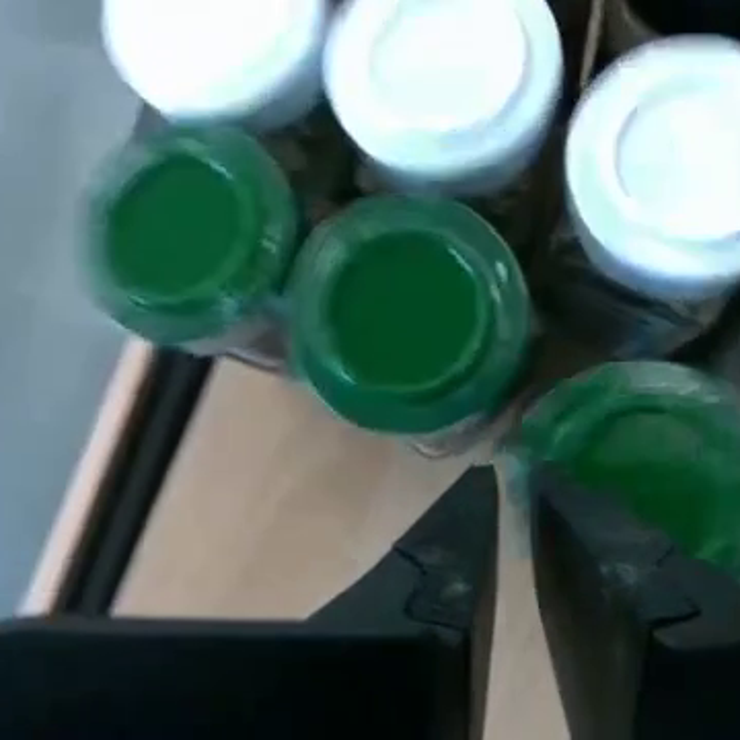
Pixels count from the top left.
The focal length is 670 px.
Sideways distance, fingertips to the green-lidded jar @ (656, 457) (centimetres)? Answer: 2.5 cm right
